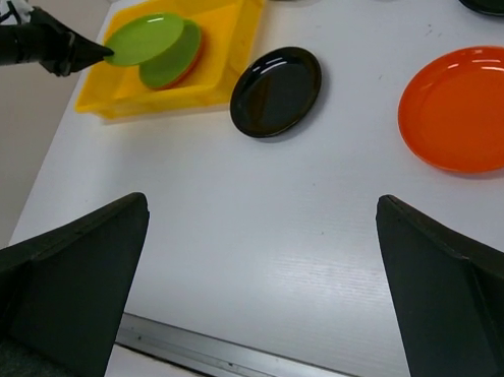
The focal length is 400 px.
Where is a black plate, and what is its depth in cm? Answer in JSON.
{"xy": [277, 90], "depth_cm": 58.5}
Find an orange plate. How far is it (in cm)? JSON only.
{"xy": [478, 108], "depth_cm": 42.4}
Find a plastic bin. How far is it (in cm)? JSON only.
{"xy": [224, 2], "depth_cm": 74.2}
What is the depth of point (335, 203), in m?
0.467
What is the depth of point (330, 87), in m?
0.542
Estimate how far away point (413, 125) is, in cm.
45.1
